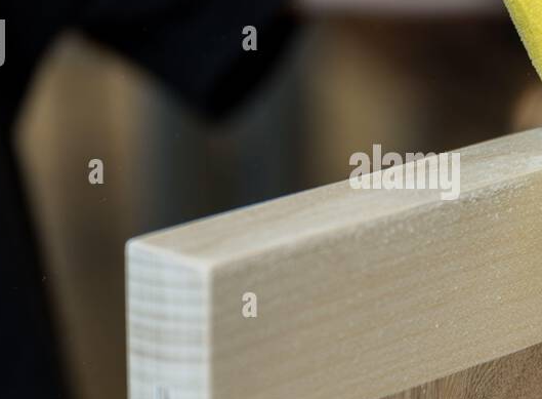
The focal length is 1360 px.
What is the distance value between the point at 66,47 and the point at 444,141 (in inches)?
39.7

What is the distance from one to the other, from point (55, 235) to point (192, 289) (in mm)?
1808

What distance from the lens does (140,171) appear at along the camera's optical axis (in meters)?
1.95

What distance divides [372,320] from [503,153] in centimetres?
8

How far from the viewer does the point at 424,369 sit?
381mm

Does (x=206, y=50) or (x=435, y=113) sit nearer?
(x=206, y=50)

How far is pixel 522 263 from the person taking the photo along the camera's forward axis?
40 cm

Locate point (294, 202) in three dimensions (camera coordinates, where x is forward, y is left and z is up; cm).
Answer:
(38, -1, 0)

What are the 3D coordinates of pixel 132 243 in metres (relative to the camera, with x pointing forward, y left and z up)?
(0.34, 0.03, -0.01)

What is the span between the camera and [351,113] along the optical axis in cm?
153

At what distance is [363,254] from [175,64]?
1.91 ft

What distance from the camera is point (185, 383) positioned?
0.34 m

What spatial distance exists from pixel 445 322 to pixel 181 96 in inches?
23.2

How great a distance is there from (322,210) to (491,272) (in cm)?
6

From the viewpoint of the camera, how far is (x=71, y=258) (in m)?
2.07

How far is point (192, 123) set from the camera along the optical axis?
1.82 meters

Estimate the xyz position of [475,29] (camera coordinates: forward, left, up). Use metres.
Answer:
(1.14, -0.17, 0.14)

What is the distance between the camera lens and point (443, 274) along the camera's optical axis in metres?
0.38

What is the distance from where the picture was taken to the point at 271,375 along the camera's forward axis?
35cm

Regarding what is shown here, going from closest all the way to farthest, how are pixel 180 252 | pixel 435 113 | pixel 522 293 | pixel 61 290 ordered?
pixel 180 252
pixel 522 293
pixel 435 113
pixel 61 290

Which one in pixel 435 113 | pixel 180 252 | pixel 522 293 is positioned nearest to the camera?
pixel 180 252

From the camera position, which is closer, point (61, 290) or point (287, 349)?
point (287, 349)

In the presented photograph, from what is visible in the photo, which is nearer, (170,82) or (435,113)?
(170,82)
